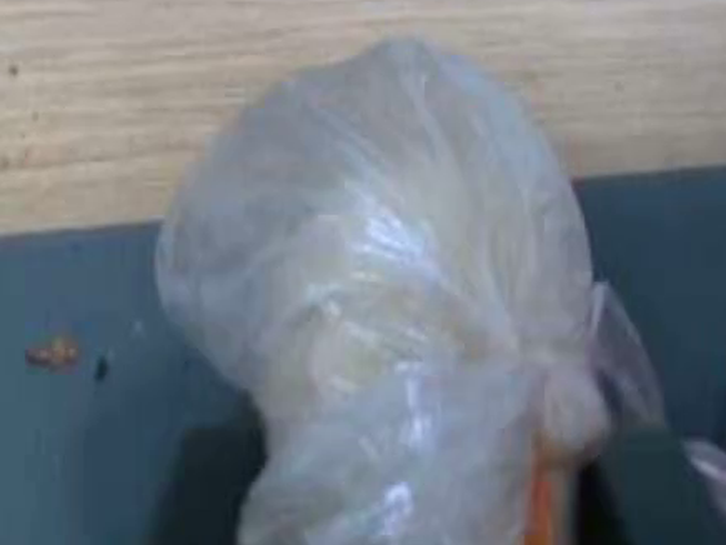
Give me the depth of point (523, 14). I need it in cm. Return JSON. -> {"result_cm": 24.9}
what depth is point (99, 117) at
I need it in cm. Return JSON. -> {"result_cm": 20.3}
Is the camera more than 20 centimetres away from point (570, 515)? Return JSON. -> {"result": false}
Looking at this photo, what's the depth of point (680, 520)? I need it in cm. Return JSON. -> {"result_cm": 9.0}
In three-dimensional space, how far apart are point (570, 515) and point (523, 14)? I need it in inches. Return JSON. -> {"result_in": 6.7}
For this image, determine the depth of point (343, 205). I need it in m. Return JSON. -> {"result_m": 0.111}
